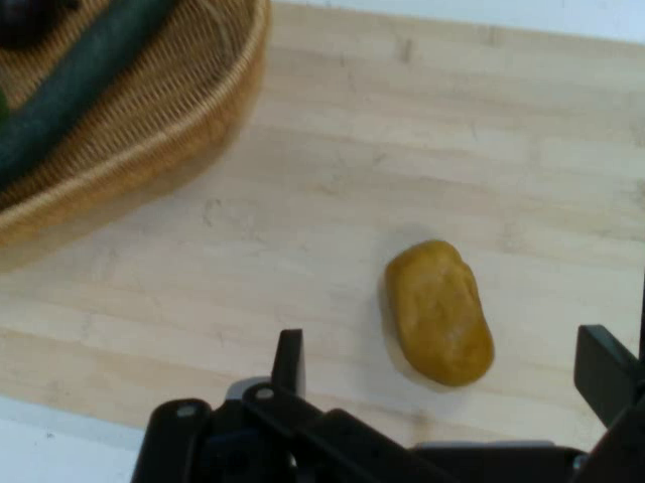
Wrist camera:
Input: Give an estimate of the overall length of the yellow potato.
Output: approx. 9.0 cm
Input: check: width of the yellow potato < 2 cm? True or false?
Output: false
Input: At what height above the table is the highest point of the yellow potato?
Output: approx. 4.8 cm
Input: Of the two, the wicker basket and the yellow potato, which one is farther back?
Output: the wicker basket
